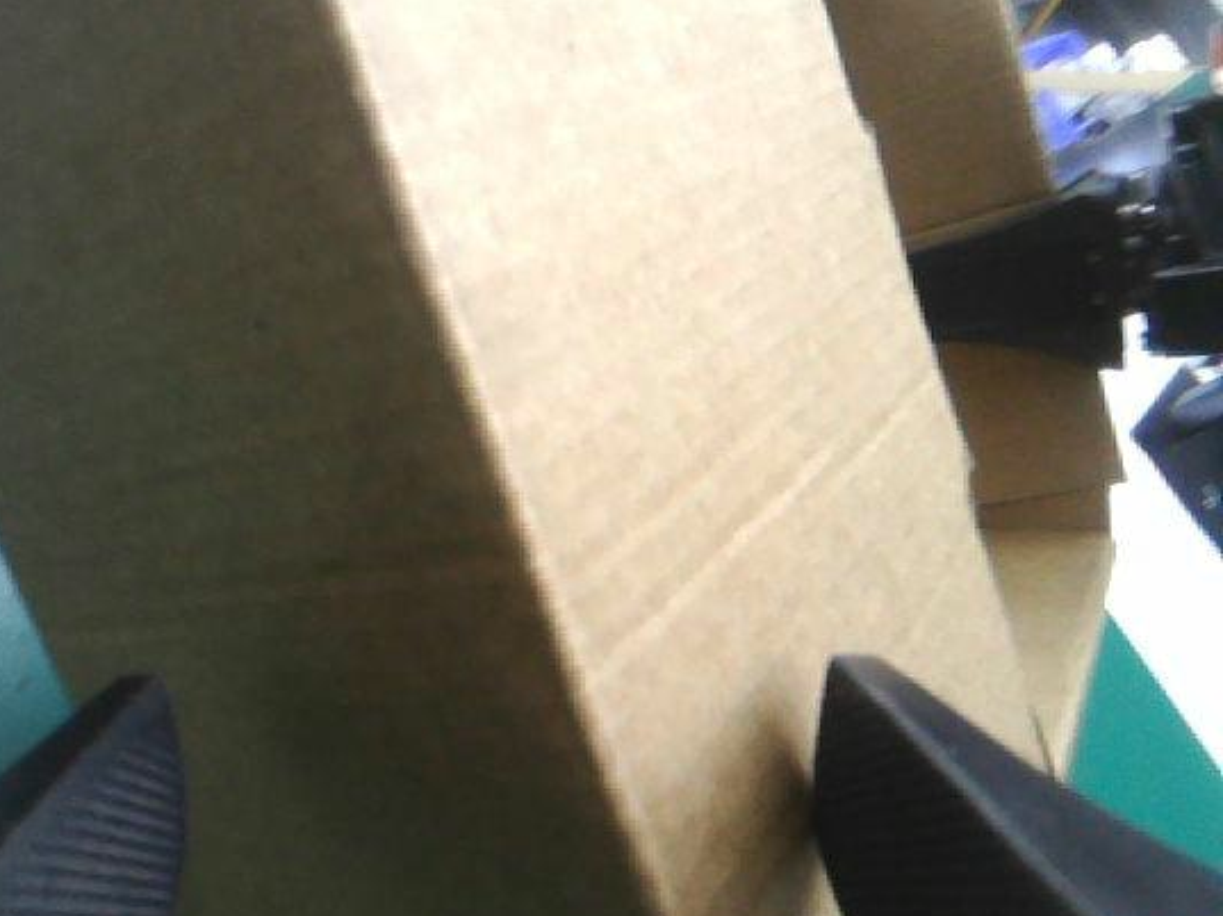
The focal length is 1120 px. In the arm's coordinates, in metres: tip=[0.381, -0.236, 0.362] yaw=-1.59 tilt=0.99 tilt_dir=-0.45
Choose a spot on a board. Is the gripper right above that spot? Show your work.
Board: pixel (452, 418)
Going straight down, the gripper lands at: (500, 747)
Error right in the image: about -0.024 m
Error up in the image: about 0.017 m
Image right, in the arm's axes = (cos(yaw), sin(yaw)) = (cos(-1.59), sin(-1.59)) = (-0.019, -1.000)
Image up, in the arm's axes = (-sin(yaw), cos(yaw)) = (1.000, -0.019)
Move = error right * image right + error up * image up = -0.024 * (-0.019, -1.000) + 0.017 * (1.000, -0.019) = (0.017, 0.024) m
New position = tip + move = (0.381, -0.236) + (0.017, 0.024) = (0.398, -0.212) m
Distance to move = sqrt(0.017^2 + 0.024^2) = 0.029 m
Lined up (within 0.02 m)? 0.029 >= 0.02, so no
